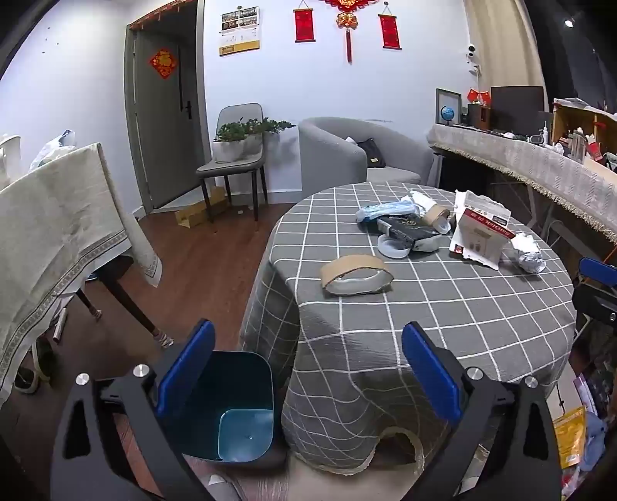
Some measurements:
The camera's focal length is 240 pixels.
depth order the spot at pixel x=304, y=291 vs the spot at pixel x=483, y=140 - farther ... the spot at pixel x=483, y=140
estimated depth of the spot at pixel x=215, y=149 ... 51.4 in
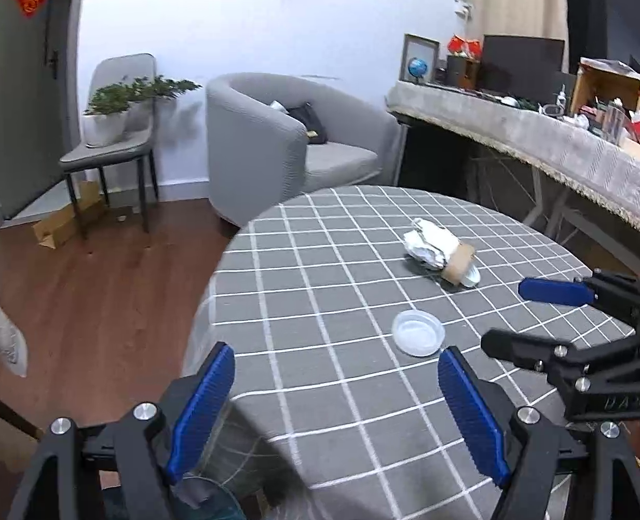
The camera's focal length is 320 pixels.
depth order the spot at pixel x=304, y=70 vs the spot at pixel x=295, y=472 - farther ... the spot at pixel x=304, y=70
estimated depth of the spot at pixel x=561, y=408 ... 6.6 in
